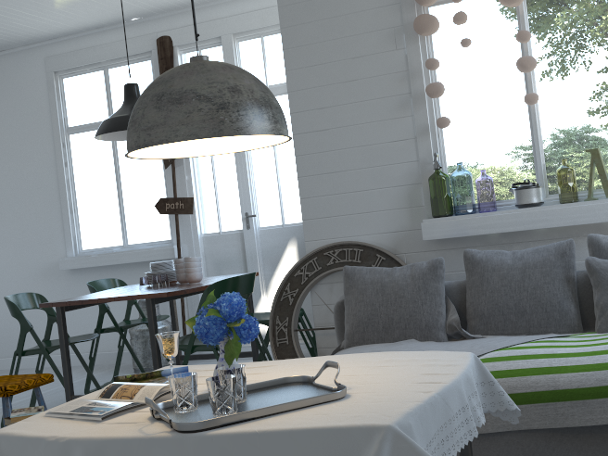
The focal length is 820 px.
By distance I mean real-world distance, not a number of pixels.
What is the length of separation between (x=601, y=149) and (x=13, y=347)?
7194mm

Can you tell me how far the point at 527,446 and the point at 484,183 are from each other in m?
11.0

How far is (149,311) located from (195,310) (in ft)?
9.86

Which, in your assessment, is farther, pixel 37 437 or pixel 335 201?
pixel 335 201

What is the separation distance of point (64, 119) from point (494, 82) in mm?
5627

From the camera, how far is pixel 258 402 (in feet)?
8.73

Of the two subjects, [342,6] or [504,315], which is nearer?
[504,315]

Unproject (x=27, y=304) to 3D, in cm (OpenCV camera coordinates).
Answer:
(-227, 63, 673)

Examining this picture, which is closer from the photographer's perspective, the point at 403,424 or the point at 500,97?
the point at 403,424

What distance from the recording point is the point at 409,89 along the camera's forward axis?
5.35 meters

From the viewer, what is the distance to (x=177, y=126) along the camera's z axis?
268 cm

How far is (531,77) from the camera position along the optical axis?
5112 mm

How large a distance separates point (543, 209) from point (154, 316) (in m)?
2.69

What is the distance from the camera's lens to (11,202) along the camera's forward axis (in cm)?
952

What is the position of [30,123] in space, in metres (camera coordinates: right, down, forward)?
(-3.13, -1.19, 9.37)

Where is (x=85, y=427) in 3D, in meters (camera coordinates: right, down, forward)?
(-0.70, 0.64, 2.63)

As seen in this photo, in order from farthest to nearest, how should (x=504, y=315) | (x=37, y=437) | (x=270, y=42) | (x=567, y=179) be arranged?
(x=567, y=179) > (x=270, y=42) > (x=504, y=315) > (x=37, y=437)

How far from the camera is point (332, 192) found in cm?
557

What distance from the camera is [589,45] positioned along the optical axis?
4994mm

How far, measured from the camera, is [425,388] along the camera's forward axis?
8.64 ft

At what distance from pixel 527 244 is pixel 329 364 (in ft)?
8.76

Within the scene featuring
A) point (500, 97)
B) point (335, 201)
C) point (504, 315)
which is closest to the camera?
point (504, 315)

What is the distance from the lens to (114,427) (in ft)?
8.49
